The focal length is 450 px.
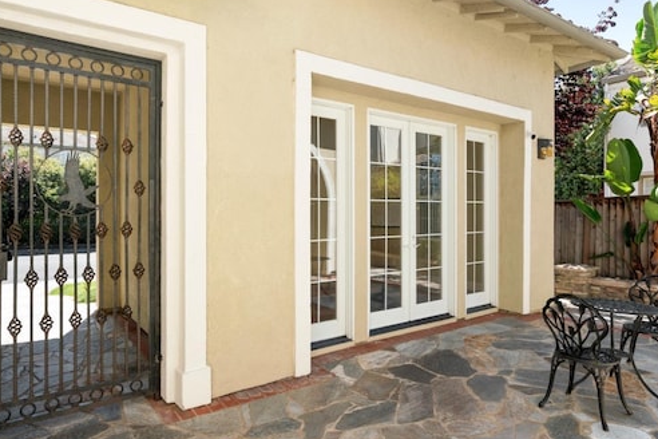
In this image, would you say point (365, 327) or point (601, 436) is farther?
point (365, 327)

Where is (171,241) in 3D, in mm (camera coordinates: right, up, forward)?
(-1458, -205, 4162)

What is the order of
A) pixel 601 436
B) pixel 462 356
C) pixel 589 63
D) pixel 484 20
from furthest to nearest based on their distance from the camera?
pixel 589 63, pixel 484 20, pixel 462 356, pixel 601 436

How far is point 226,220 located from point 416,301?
3619mm

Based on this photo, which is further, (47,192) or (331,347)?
(331,347)

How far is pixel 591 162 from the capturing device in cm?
1795

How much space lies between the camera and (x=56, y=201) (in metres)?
3.98

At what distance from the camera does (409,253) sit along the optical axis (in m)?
6.69

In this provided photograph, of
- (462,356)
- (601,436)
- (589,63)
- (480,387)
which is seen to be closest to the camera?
(601,436)

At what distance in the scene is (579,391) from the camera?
4592 mm

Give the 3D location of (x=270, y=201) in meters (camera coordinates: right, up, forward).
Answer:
(-0.60, 0.19, 4.65)

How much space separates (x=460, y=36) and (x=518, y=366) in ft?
14.6

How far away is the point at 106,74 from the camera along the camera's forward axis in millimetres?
3985

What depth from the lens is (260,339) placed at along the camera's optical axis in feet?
15.2

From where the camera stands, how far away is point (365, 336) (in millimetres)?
6097

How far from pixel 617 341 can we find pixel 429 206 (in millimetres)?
3185

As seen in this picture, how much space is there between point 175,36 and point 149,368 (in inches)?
122

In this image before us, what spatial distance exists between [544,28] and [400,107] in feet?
8.53

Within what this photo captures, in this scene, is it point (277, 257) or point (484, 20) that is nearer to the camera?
point (277, 257)

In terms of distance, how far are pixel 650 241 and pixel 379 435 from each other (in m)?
7.99

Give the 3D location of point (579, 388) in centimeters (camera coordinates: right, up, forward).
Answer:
(252, -170, 466)

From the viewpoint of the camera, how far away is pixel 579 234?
10.2m

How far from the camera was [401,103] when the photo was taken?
6.36 meters
